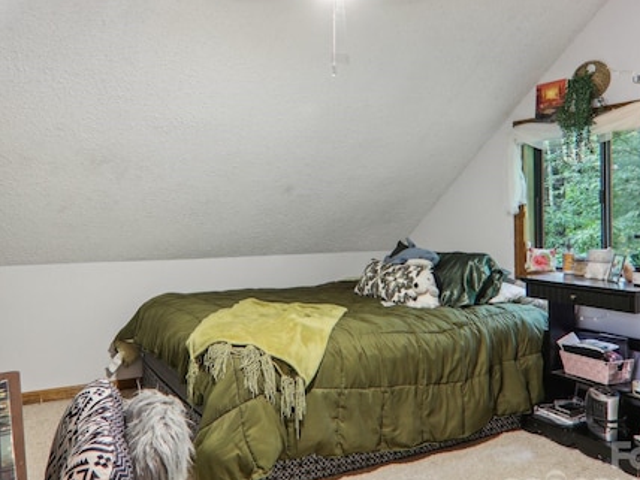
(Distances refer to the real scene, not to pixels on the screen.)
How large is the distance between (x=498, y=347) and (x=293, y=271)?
6.83 feet

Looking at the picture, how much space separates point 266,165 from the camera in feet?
13.4

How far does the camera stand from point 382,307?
150 inches

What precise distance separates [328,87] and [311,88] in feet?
0.35

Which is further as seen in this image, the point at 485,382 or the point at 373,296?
the point at 373,296

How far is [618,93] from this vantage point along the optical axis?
3810mm

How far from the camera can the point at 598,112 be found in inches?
151

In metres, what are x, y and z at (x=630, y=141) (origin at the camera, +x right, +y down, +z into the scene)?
(1.92, -0.62, 3.85)

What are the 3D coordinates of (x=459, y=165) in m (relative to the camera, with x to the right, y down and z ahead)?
(1.10, -0.59, 4.84)

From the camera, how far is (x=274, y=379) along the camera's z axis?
110 inches

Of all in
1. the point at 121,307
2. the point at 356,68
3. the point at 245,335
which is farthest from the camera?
the point at 121,307

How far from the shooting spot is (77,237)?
13.3ft

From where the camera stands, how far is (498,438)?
3495 millimetres

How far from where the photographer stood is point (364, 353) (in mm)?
3056

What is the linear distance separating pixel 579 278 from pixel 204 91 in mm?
2416

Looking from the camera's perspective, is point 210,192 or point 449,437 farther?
point 210,192

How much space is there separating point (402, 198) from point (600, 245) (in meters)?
1.53

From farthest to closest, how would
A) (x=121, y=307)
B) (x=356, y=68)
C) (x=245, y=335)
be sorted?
(x=121, y=307)
(x=356, y=68)
(x=245, y=335)

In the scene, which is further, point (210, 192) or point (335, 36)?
point (210, 192)

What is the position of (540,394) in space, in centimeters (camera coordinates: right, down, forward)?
(126, 88, 362)

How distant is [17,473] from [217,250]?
372 cm

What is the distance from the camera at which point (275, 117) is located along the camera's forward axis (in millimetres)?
3733

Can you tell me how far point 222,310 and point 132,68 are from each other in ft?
4.76
